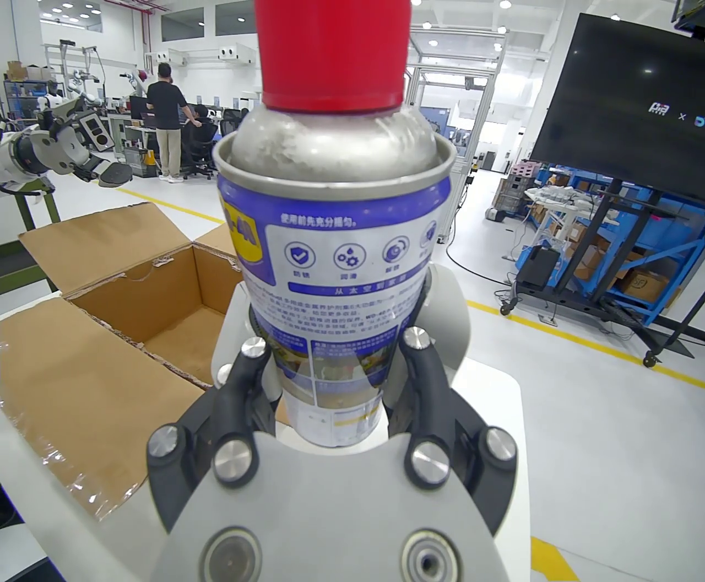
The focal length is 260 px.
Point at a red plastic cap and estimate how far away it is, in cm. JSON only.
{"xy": [329, 55], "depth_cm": 4.7}
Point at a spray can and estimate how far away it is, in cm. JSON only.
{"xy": [334, 182], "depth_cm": 5.4}
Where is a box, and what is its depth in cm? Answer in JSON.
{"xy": [108, 362], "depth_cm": 27.1}
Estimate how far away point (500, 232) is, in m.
3.670
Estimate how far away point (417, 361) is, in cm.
8.0
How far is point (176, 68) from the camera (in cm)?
555.3
